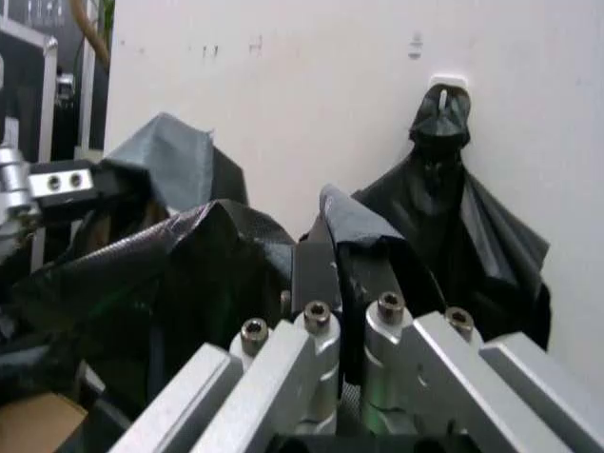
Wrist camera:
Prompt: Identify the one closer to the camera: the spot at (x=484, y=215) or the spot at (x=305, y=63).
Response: The spot at (x=484, y=215).

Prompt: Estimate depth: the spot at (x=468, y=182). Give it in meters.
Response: Depth: 0.380 m.

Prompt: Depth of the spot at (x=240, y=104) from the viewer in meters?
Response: Maybe 0.576 m.

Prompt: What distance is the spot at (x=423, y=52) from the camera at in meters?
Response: It's about 0.438 m away.

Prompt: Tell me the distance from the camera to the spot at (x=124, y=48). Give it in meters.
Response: About 0.715 m from the camera.

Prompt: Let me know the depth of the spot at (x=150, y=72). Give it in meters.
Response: Close to 0.678 m.

